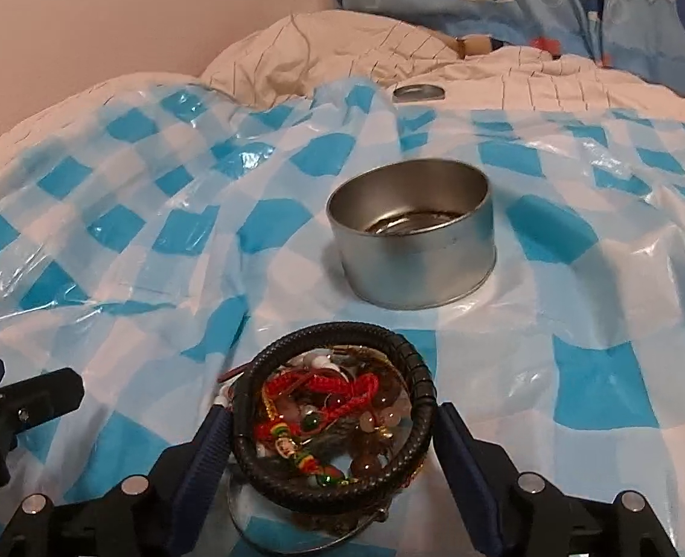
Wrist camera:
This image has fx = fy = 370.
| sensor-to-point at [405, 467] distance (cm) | 9.4 |
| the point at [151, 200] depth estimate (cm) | 37.7 |
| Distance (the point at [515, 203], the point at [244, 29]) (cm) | 110.8 |
